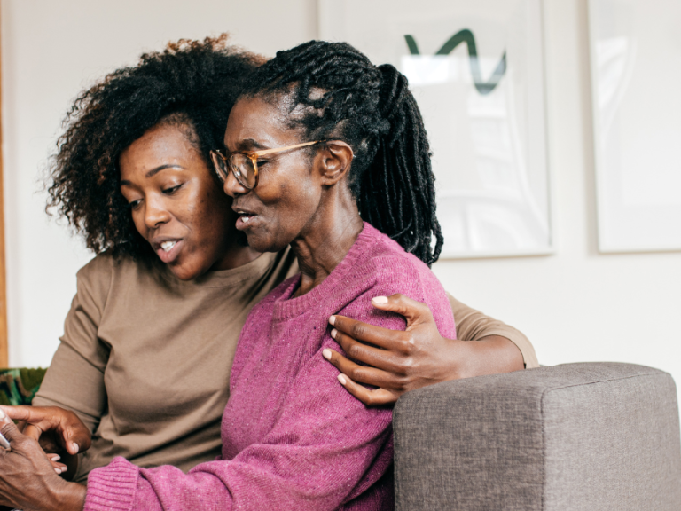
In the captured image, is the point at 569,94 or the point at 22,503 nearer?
the point at 22,503

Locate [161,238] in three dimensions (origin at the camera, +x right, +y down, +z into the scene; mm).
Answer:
(-363, -35, 1349)

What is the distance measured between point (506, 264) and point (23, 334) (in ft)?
5.82

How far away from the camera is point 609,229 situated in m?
2.20

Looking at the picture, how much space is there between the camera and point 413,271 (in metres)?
1.00

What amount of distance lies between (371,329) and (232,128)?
41 cm

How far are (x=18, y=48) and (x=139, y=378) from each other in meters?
1.65

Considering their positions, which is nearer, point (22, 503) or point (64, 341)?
point (22, 503)

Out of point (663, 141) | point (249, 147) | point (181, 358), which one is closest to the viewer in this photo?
point (249, 147)

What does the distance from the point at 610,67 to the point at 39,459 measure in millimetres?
2057

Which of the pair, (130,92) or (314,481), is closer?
(314,481)

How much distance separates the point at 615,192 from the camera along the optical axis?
2.20 m

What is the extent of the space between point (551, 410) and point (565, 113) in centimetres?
166

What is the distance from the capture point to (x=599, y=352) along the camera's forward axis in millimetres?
2254

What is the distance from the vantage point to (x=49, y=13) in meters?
2.41

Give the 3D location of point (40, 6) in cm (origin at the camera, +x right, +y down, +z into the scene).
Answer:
(-109, -90, 242)

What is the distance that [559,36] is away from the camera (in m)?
2.25

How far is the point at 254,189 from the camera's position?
3.47ft

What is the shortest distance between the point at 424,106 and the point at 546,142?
433 millimetres

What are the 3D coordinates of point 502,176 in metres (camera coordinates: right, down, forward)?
(0.55, -0.27, 2.24)

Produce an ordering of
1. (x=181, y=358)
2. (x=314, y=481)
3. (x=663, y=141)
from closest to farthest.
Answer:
(x=314, y=481) < (x=181, y=358) < (x=663, y=141)

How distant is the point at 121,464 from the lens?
900mm

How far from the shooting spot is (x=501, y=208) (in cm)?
224
